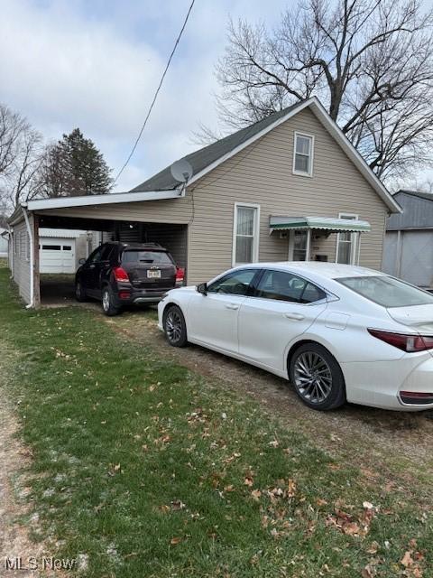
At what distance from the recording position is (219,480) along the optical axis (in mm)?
2838

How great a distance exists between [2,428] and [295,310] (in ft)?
10.2

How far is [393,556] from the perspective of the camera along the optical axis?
2.20 meters

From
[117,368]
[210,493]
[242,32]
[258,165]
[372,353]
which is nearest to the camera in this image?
[210,493]

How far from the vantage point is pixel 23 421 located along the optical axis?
12.5ft

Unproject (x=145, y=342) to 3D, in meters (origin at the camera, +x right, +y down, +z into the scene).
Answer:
(-1.21, 0.92, 6.77)

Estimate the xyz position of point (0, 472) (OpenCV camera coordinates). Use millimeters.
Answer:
(-1621, 1377, 2979)

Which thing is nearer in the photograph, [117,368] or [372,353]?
[372,353]

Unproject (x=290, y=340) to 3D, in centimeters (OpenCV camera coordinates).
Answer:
(80, 56, 428)

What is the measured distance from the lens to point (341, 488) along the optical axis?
2.79 m

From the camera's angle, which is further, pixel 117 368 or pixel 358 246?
pixel 358 246

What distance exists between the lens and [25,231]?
12.4 meters

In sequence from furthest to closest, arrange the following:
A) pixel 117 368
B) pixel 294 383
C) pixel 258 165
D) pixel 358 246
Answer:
pixel 358 246 > pixel 258 165 > pixel 117 368 > pixel 294 383

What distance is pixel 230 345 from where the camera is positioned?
523 centimetres

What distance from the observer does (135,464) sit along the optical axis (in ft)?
9.89

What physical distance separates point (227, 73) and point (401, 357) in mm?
26737

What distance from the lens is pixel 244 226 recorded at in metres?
12.6

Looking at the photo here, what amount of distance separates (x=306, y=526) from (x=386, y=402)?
1.50 meters

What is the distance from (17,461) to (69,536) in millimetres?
1108

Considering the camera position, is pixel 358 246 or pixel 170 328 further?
pixel 358 246

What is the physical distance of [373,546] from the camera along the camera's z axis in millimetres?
2258

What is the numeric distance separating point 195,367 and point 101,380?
125cm

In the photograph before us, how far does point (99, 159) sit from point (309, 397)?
2095 inches
